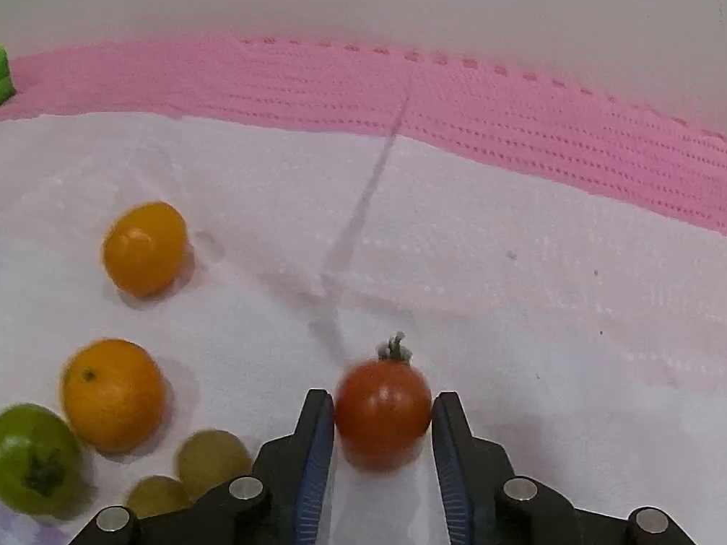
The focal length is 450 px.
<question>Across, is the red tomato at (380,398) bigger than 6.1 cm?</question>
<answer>no</answer>
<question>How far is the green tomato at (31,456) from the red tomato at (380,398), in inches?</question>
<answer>4.2 in</answer>
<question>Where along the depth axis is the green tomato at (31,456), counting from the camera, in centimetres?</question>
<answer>9.6 cm</answer>
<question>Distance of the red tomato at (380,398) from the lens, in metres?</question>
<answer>0.110 m</answer>
